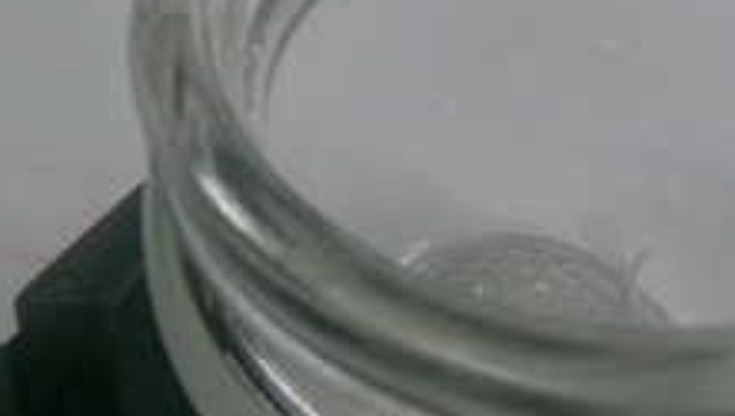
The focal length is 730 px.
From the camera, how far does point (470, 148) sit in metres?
0.177

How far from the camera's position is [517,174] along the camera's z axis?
171mm

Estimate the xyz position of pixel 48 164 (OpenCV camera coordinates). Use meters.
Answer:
(-0.076, -0.011, 0.187)

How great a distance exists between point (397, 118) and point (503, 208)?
0.037 metres

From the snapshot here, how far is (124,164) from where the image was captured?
18.4 cm

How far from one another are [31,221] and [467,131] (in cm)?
10.3

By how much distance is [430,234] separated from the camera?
0.540 ft

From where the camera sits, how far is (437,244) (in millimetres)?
163

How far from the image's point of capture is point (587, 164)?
17.2cm

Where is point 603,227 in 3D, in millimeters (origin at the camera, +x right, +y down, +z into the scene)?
(55, 5, 163)

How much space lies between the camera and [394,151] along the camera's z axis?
0.178m

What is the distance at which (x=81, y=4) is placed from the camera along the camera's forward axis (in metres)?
0.217

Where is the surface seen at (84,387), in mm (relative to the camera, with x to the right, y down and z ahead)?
(-25, 16, 71)

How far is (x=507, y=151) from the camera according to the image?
0.575 feet
